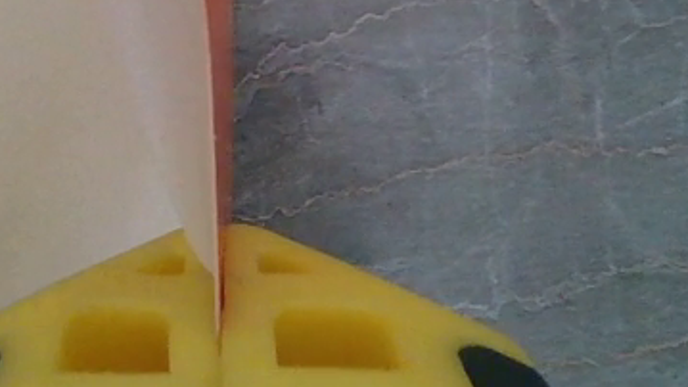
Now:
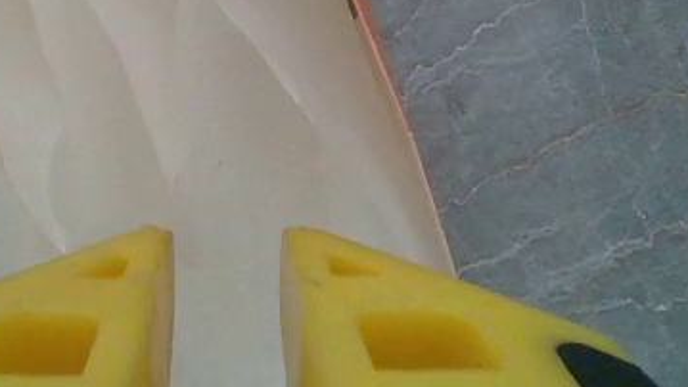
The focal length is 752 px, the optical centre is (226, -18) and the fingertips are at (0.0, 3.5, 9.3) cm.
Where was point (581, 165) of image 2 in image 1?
[439, 204]
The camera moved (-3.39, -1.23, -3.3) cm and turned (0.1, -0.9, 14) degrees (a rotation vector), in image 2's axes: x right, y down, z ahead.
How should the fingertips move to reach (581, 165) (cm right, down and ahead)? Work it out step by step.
Match in image 1: (439, 204)
Lens distortion: small
With the camera's turn undone = (439, 204) rotated by (-0.1, 0.9, -14) degrees = (500, 147)
Disparity in x = 500 − 581 = -81 px
Pixels from centre = 500 − 226 = 274 px
Depth = (focal length × move right − pixels from centre × move ahead) / disparity = (752 × (-3.39) − 274 × (-3.3)) / (-81) = (-2549.28 − (-904.2)) / (-81) = -1645.08 / (-81) = 20.3 cm
Right of the camera = (x − centre x) × depth / focal length = (581 − 226) × 20.3 / 752 = 9.6 cm
Down from the camera = (y − centre y) × depth / focal length = (165 − (-18)) × 20.3 / 752 = 4.9 cm
Offset = (right, down, depth) − fingertips = (9.6, 4.9, 20.3) − (0.0, 3.5, 9.3) = (9.6, 1.4, 11.0) cm
Would the fingertips close on that exact spot? no
